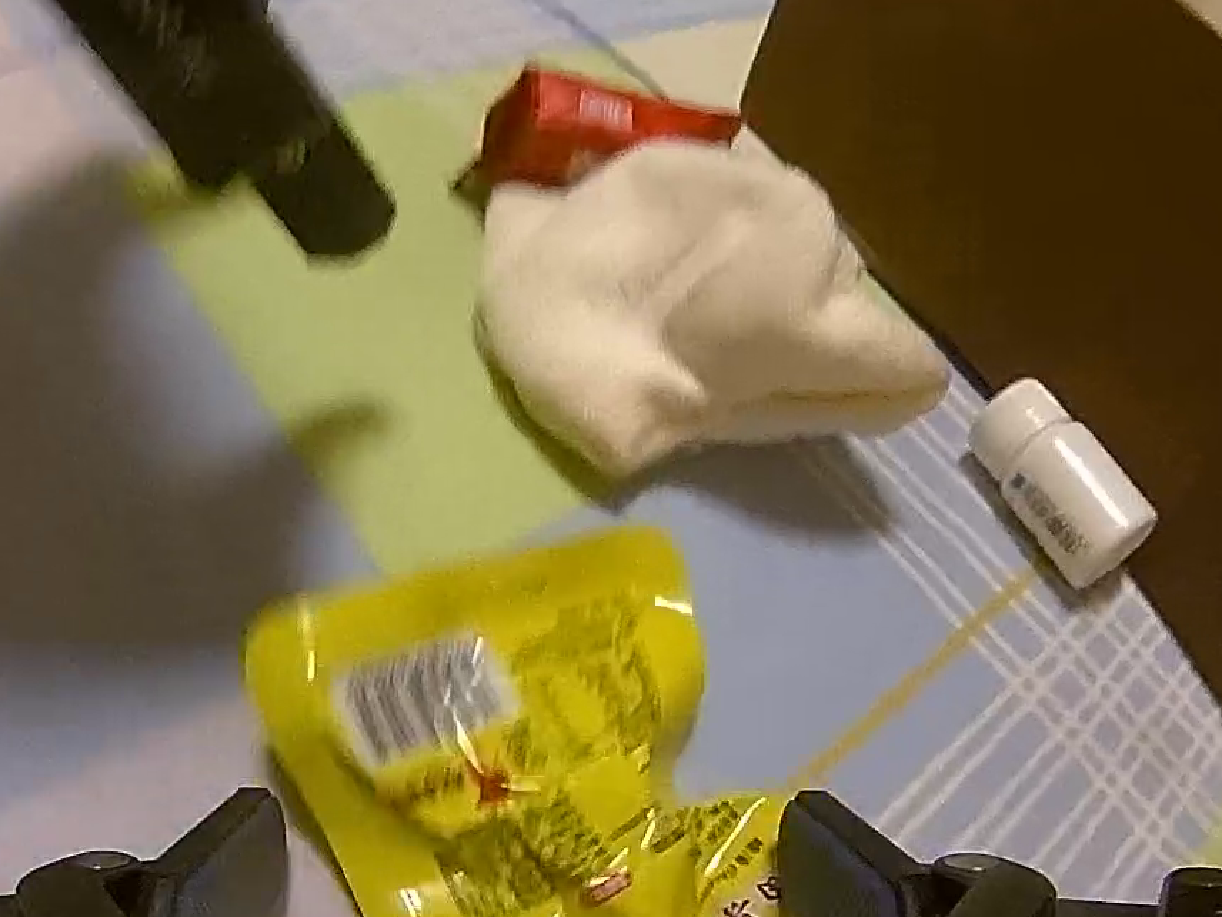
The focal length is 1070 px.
Prompt: Once the image is turned upside down by a half-turn rotation, is the barcode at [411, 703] on the right or left of the small white bottle at [1054, 472]?
Response: right

Prompt: With pixel x increasing to the right, is the barcode's x-coordinate minus the image centre's x positive or negative?
Response: negative

